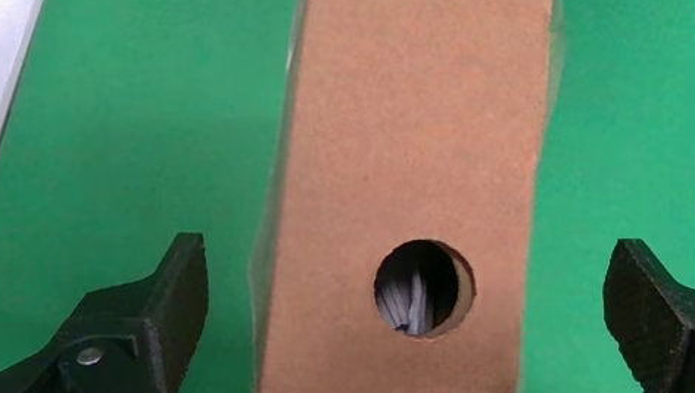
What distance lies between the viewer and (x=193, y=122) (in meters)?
0.392

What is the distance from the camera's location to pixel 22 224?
382mm

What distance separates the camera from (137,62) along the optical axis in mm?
396

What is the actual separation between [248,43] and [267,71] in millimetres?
21

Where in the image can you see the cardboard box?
(418, 83)

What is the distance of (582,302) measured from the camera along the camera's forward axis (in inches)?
14.62

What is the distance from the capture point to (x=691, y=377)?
0.373 ft

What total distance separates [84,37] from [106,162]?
7.9cm

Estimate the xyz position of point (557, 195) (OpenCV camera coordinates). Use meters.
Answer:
(0.126, -0.001, 0.381)

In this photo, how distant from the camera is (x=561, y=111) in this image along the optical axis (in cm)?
38.7

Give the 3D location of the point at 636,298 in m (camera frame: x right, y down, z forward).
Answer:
(0.063, 0.022, 0.136)

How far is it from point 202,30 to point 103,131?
0.085 meters

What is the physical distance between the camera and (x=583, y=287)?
1.222ft

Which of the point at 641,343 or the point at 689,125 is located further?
the point at 689,125

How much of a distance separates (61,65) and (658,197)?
0.368m

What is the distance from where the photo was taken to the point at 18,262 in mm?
378

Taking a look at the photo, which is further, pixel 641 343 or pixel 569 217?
pixel 569 217
